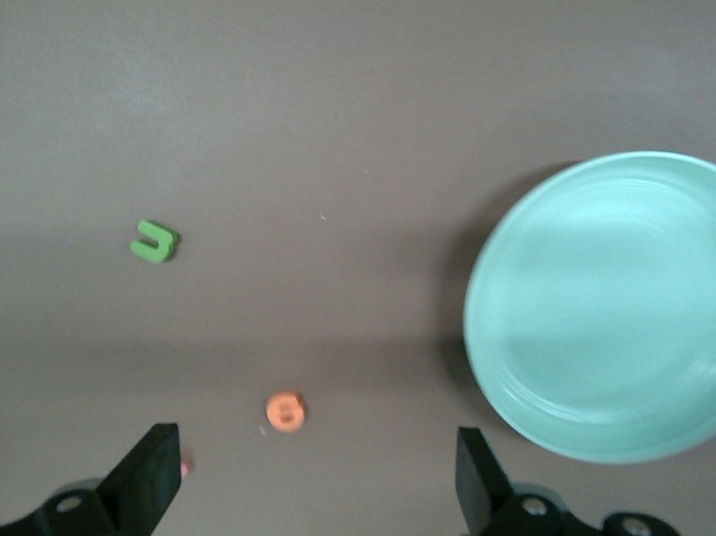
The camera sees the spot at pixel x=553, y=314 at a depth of 31.0 cm.
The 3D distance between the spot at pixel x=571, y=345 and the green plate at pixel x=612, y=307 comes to 3.6 cm.
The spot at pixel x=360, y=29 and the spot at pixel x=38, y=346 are 30.5 cm apart.
